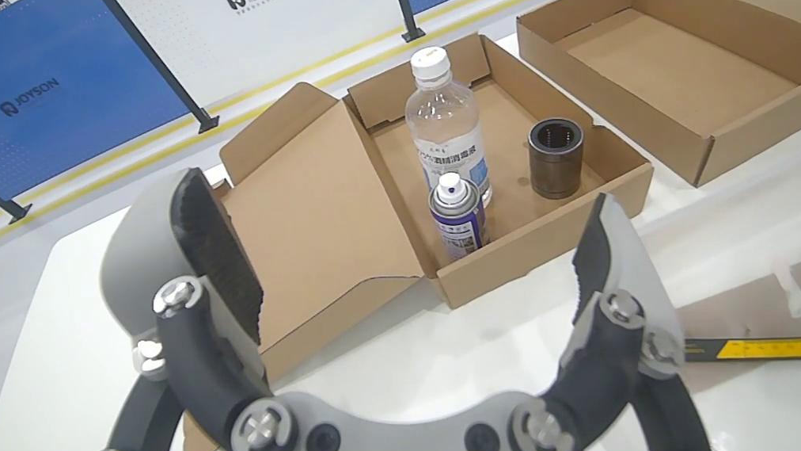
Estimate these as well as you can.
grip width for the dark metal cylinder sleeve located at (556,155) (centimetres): 4.8
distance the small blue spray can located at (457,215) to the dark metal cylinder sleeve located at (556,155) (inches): 4.7
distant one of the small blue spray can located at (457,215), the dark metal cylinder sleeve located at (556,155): dark metal cylinder sleeve
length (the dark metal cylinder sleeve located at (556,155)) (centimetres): 8.3
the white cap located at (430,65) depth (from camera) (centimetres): 29.8
